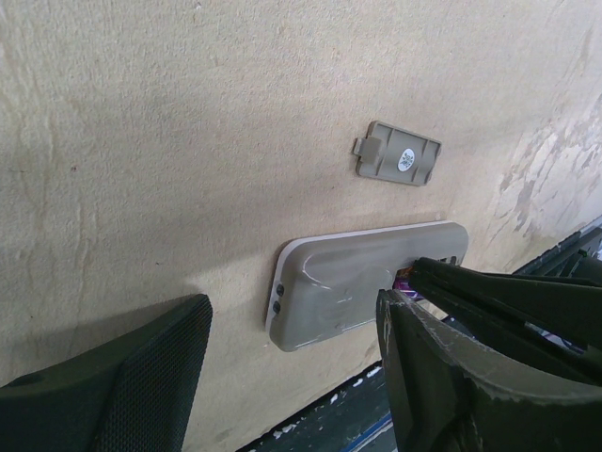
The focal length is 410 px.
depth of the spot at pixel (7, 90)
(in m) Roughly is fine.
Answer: Estimated at 0.09 m.
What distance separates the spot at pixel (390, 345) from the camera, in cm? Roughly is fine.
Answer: The camera is 13 cm from the spot at pixel (390, 345).
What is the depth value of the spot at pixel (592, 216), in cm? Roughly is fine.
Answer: 48 cm, roughly.
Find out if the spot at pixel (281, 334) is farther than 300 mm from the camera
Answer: no
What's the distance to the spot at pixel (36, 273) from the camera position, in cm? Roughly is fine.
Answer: Maybe 11 cm.
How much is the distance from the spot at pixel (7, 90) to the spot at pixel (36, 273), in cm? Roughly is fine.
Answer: It's about 5 cm.
